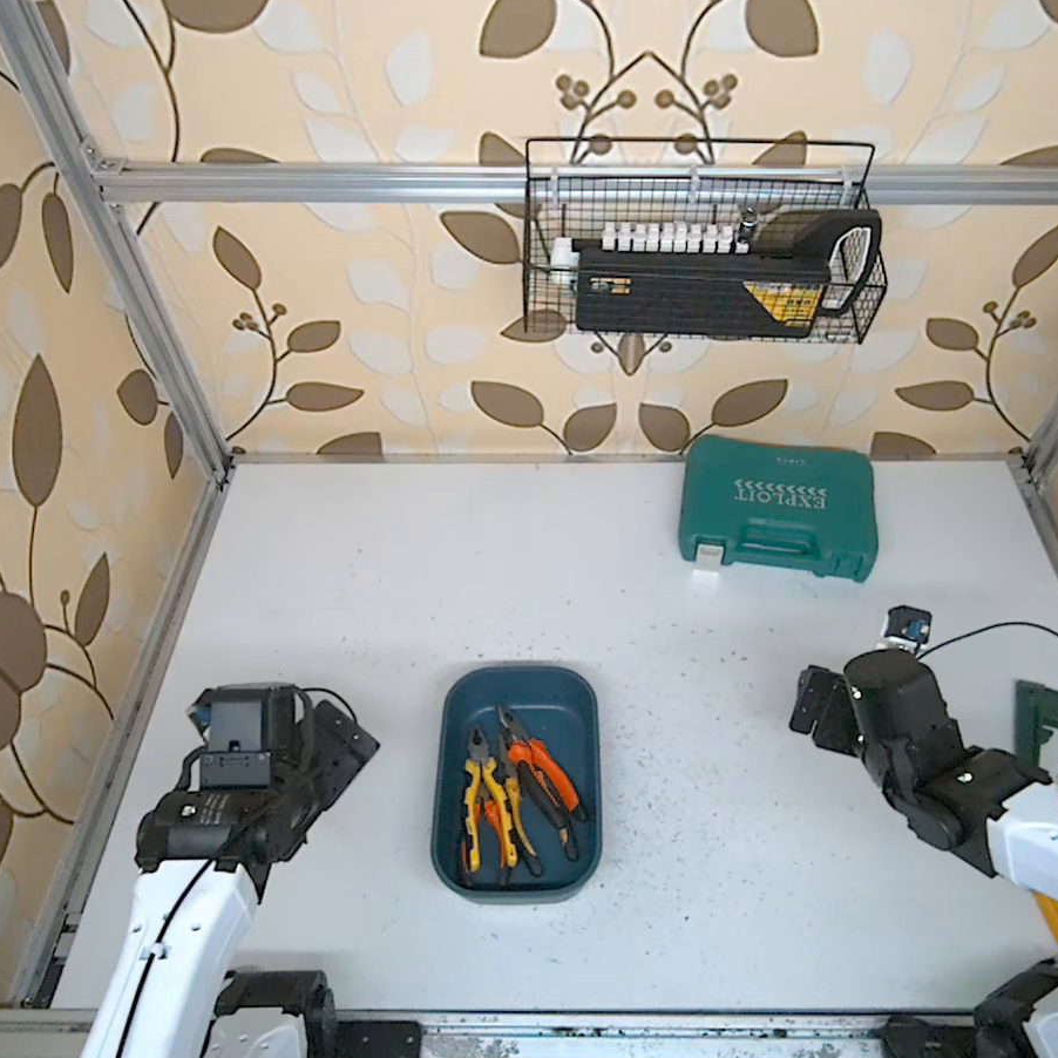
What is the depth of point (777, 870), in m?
0.87
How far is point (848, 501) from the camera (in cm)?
113.1
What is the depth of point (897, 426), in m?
1.23
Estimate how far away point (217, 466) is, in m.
1.26
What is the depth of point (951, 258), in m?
1.02
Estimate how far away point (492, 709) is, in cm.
96.9
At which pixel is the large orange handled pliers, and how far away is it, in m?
(540, 770), 0.917 m
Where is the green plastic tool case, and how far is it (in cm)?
(743, 501), 112.2 cm
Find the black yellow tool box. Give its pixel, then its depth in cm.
(775, 287), 85.3 cm
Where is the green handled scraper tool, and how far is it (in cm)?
(1038, 711), 95.9 cm
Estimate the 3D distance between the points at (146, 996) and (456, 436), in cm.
87.2
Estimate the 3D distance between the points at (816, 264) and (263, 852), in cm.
70.8
